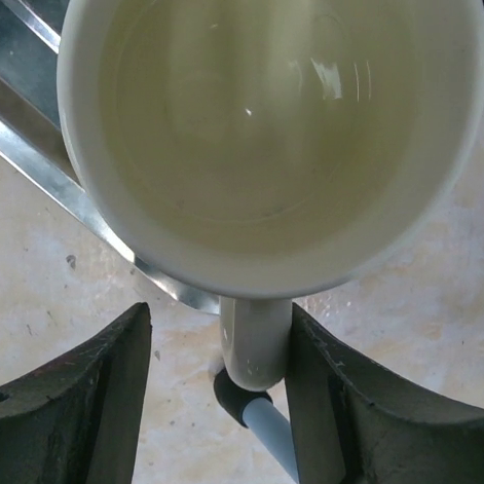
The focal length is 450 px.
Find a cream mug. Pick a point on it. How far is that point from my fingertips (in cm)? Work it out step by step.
Where the fingertips would meet: pixel (215, 311), depth ≈ 14.9 cm
Cream mug: pixel (270, 118), depth ≈ 11.8 cm
Ahead = object depth - fingertip depth = 11.8 - 14.9 = -3.1 cm
Right of the fingertips ≈ 1.6 cm
Down from the fingertips ≈ -5.5 cm
Distance = sqrt(ahead^2 + right^2 + down^2) = sqrt((-3.1)^2 + 1.6^2 + (-5.5)^2) = 6.5 cm
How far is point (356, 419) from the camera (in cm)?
6.6
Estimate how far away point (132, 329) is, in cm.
11.5
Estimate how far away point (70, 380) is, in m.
0.082
